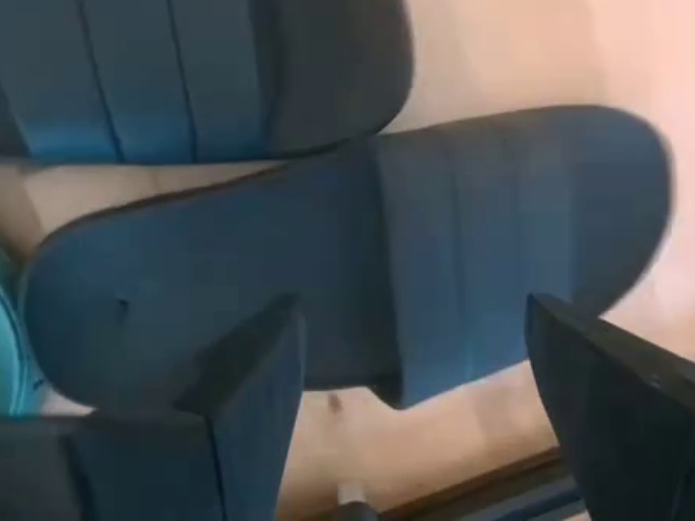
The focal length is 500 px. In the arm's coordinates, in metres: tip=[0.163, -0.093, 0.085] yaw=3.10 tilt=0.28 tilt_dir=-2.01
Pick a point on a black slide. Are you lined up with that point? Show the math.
Black slide: pixel (378, 258)
Going straight down, the gripper lands at: (370, 273)
Gap right in the picture ≈ 0.003 m
Gap up in the picture ≈ 0.005 m
Picture right, in the arm's axes = (cos(yaw), sin(yaw)) = (cos(3.10), sin(3.10)) = (-0.999, 0.042)
Picture up, in the arm's axes = (-sin(yaw), cos(yaw)) = (-0.042, -0.999)
Move = gap right × picture right + gap up × picture up = 0.003 × (-0.999, 0.042) + 0.005 × (-0.042, -0.999) = (-0.003, -0.005) m
Goal = tip + move = (0.163, -0.093) + (-0.003, -0.005) = (0.160, -0.098) m
Length of the move = √((-0.003)² + (-0.005)²) = 0.006 m
Lined up (within 0.02 m)? 0.006 < 0.02, so yes
